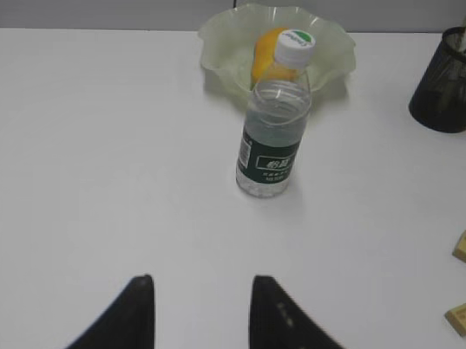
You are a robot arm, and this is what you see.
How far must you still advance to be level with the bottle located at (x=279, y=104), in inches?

10.8

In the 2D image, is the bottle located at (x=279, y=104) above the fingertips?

yes

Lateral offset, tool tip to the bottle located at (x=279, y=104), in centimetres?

right by 7.1

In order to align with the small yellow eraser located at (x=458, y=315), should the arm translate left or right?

right

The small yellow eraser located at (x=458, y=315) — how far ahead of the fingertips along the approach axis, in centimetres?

20.3

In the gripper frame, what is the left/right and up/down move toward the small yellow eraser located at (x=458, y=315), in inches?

right by 8.7, down by 5.9

